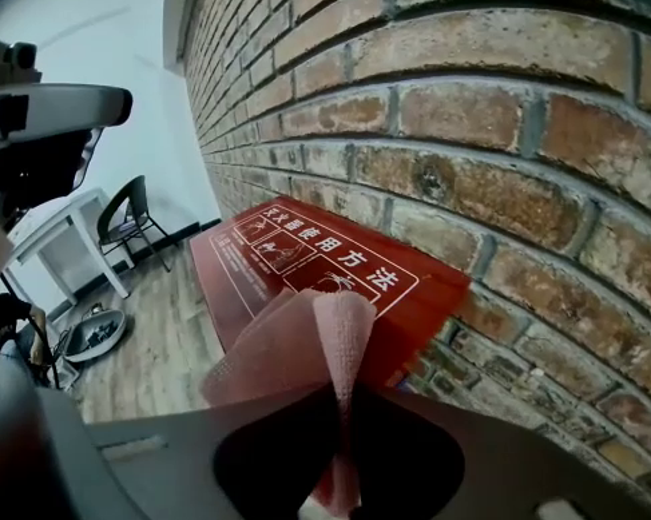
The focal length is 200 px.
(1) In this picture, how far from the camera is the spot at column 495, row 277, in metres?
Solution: I'd estimate 0.145 metres.
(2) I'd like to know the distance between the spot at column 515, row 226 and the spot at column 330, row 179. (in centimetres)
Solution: The distance is about 23.9 centimetres.
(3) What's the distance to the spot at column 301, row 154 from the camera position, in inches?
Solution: Maybe 12.8 inches.
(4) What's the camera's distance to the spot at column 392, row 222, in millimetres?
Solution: Close to 230 millimetres.
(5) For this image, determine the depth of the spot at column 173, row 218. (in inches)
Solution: Its depth is about 64.3 inches.
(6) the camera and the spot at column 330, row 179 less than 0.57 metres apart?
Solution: yes
